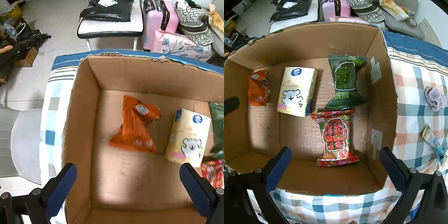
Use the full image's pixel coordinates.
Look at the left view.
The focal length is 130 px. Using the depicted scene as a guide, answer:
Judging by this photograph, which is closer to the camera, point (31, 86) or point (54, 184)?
point (54, 184)

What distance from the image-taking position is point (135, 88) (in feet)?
0.779

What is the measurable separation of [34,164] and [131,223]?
0.594 meters

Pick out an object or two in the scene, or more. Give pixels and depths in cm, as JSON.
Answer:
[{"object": "open cardboard box", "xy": [82, 117], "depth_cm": 18.0}, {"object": "white bear", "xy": [187, 140], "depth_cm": 18.4}, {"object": "orange snack bag", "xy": [135, 128], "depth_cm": 18.6}, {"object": "red flowered packet", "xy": [214, 172], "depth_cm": 17.1}, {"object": "pink suitcase", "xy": [159, 20], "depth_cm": 68.2}]

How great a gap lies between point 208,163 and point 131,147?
0.155 meters

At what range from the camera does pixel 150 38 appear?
83.2 cm

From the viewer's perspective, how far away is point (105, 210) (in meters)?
0.198

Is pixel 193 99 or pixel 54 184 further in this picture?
pixel 193 99

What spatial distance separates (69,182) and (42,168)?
0.220m

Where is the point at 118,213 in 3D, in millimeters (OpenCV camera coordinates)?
(6, 188, 191)

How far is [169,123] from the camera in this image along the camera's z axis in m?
0.234

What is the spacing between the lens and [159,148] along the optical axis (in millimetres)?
225

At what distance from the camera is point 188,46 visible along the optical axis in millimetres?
743

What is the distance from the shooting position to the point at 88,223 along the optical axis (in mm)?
152

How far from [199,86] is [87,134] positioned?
20.7 centimetres

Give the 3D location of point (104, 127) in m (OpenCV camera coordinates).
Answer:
(-0.014, 0.029, 0.242)

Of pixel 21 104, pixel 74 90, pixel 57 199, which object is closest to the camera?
pixel 57 199

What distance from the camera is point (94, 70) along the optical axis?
7.57 inches
